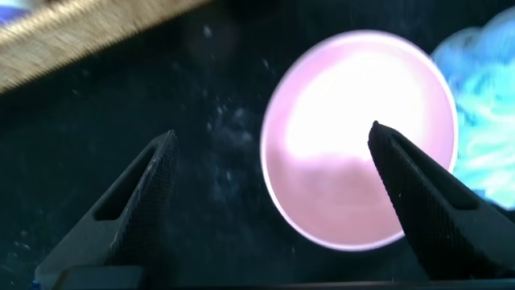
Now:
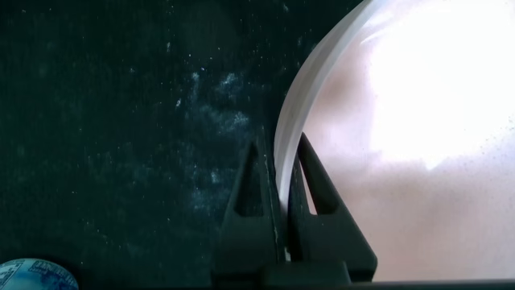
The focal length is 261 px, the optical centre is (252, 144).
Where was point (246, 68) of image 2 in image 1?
[250, 105]
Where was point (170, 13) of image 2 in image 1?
[207, 75]
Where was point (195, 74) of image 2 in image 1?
[219, 109]
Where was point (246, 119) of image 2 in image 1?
[250, 137]
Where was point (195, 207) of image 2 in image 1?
[214, 197]
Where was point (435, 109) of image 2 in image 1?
[366, 129]
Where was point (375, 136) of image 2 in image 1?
[331, 146]
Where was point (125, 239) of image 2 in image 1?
[167, 220]
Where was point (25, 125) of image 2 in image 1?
[117, 139]
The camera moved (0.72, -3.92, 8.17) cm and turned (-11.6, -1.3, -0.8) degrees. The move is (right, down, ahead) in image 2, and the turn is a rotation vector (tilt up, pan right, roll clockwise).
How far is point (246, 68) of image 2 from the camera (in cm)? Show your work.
Same point in image 1: (250, 105)
Lens distortion: small
Without the rotation = (250, 105) rotated by (11.6, 1.3, 0.8) degrees = (257, 49)
Parallax in y = 49 − 68 = -19 px
Pixels from centre = 49 − 144 = -95 px
Depth = (focal length × move down − pixels from centre × move ahead) ÷ parallax = (261 × (-3.92) − (-95) × 8.17) ÷ (-19) = (-1023.12 − (-776.15)) ÷ (-19) = -246.97 ÷ (-19) = 13.0 cm
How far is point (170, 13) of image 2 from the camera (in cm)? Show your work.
Same point in image 1: (207, 75)
Lens distortion: small
Without the rotation = (207, 75) rotated by (11.6, 1.3, 0.8) degrees = (211, 14)
Parallax in x = 211 − 170 = 41 px
Pixels from centre = 211 − 252 = -41 px
Depth = (focal length × move right − pixels from centre × move ahead) ÷ parallax = (261 × 0.72 − (-41) × 8.17) ÷ 41 = (187.92 − (-334.97)) ÷ 41 = 522.89 ÷ 41 = 12.8 cm
